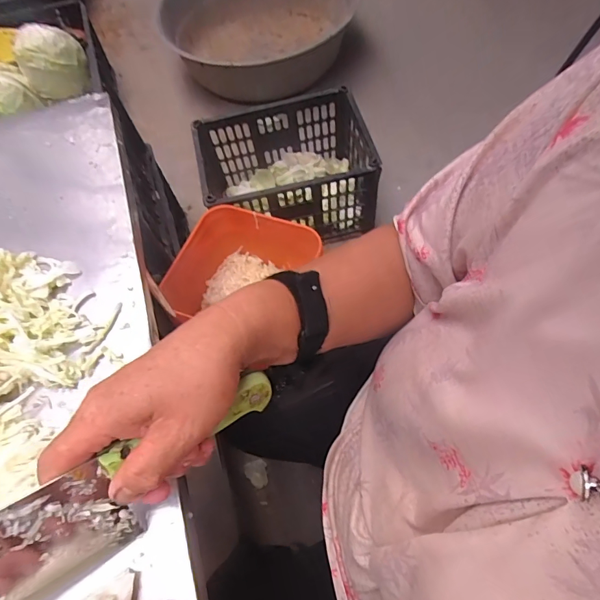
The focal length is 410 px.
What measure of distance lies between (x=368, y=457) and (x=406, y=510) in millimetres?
61

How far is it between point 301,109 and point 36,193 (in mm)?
1022

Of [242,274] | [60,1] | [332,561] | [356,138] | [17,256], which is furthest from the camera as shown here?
[60,1]

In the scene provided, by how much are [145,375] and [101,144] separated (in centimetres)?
35.5

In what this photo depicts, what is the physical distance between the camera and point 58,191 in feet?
1.404

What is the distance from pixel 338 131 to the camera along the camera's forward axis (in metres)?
1.389

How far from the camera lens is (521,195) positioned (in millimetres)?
241

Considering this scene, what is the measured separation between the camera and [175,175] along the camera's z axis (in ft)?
5.611

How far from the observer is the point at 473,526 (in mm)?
214

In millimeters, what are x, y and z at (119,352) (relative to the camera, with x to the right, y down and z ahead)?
(-151, 45, 341)

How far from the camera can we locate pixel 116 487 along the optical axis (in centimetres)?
22.1

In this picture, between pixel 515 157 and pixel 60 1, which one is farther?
pixel 60 1

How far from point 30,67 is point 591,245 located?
104.1cm

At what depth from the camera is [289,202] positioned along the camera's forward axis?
128.0 cm

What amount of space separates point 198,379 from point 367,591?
30.1cm

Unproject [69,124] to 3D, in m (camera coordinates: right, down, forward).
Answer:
(-0.260, -0.196, 0.481)

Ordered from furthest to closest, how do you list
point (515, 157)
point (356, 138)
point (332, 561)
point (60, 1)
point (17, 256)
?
point (60, 1)
point (356, 138)
point (332, 561)
point (17, 256)
point (515, 157)

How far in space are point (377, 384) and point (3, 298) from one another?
326 millimetres

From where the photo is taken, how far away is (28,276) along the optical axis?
1.210 feet

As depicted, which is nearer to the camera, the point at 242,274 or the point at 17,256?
the point at 17,256

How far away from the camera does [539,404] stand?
193mm

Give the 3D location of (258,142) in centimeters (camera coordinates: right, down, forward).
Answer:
(-13.3, -49.6, 134.8)

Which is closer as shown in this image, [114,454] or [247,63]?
[114,454]
